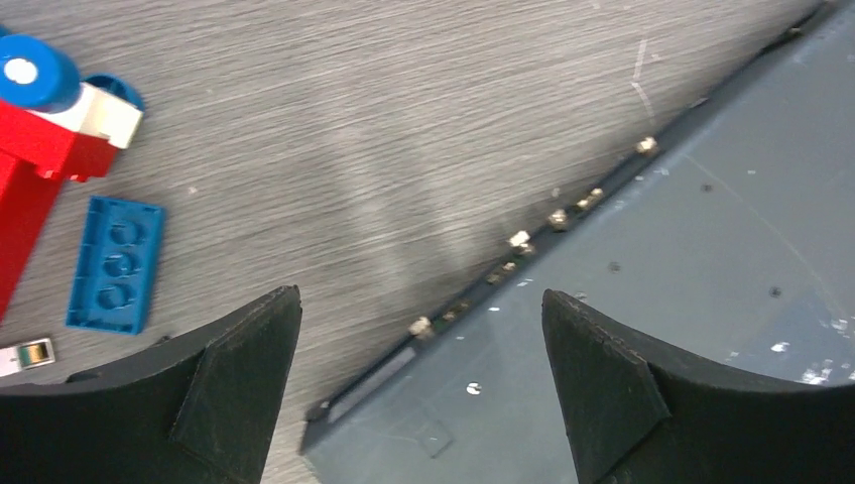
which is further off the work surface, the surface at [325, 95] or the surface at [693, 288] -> The surface at [693, 288] is higher.
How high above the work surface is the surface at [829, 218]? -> It's 4.2 cm up.
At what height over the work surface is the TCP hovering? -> I'd estimate 9.3 cm.
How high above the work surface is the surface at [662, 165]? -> Its height is 4.3 cm.
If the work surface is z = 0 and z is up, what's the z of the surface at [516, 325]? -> Its height is 4.3 cm.
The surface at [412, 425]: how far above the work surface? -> Its height is 4.3 cm.
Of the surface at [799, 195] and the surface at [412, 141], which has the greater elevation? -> It's the surface at [799, 195].
